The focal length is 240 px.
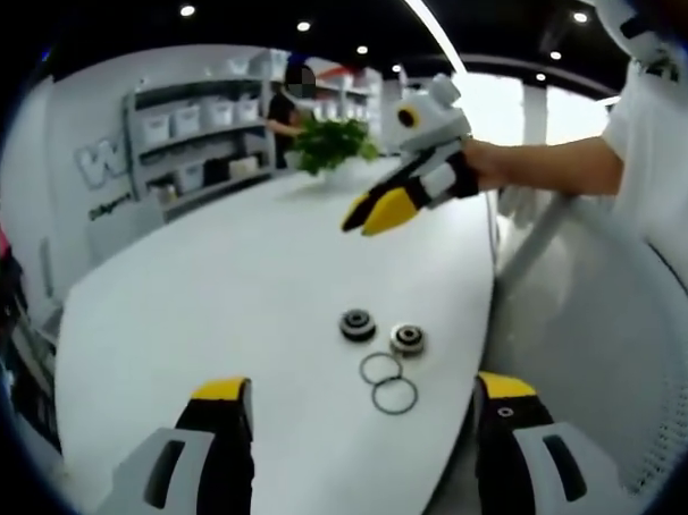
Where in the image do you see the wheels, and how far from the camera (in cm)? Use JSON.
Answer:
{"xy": [355, 324], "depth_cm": 27.1}

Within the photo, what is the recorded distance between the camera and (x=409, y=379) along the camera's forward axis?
0.220 metres

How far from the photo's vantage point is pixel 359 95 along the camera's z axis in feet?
11.727

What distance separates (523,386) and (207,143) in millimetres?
2966

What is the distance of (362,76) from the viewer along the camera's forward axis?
3.369m

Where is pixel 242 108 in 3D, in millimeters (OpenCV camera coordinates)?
(-1014, -1468, 1889)

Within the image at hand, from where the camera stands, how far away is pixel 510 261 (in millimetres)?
331

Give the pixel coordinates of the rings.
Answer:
(380,369)

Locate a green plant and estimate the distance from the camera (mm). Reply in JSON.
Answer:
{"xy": [334, 143], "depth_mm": 819}

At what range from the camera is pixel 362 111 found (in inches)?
148.29

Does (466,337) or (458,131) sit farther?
(466,337)

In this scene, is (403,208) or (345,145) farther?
(345,145)

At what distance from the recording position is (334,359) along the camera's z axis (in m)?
0.255

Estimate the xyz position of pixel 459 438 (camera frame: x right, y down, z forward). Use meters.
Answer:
(0.106, 0.170, 0.160)

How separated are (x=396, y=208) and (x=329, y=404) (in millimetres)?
195

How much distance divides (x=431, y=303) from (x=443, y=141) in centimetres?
21.4

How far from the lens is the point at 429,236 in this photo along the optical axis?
506 millimetres

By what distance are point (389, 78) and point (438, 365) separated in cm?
565.8

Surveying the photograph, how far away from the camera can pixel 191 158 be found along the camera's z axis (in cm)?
208.0

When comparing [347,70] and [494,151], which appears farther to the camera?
[347,70]
